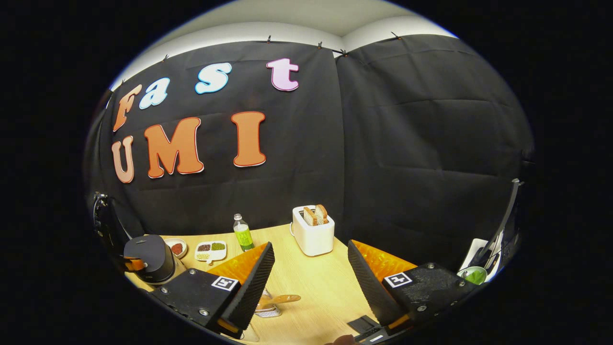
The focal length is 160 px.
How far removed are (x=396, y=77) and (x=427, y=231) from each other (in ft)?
2.832

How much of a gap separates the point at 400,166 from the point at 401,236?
1.326 ft

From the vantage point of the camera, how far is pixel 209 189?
645mm

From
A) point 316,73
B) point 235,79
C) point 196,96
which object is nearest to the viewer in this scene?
point 196,96

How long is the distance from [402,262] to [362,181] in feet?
2.492

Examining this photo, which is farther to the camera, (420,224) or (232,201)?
(232,201)

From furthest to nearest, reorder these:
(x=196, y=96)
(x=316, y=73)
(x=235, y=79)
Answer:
1. (x=316, y=73)
2. (x=235, y=79)
3. (x=196, y=96)

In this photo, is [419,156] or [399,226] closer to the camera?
[419,156]

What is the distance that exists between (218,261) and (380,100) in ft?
3.710

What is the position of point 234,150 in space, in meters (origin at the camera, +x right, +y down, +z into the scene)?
(-0.355, -0.140, 0.665)

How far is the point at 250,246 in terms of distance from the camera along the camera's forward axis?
532 mm

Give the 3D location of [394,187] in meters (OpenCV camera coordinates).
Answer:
(0.414, 0.060, 0.659)

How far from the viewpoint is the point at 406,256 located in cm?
58.5

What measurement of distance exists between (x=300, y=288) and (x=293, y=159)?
0.662 m

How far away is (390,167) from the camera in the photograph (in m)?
0.666

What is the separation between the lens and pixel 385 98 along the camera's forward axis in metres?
0.616

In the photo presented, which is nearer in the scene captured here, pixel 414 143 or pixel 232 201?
pixel 414 143

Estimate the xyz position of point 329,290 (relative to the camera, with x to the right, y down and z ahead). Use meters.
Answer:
(0.062, 0.381, 0.330)

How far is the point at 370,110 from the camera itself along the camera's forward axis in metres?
0.698

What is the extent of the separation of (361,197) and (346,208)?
0.494 ft

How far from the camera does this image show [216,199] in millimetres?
670

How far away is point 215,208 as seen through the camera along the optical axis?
675 mm

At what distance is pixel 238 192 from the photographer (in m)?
0.714
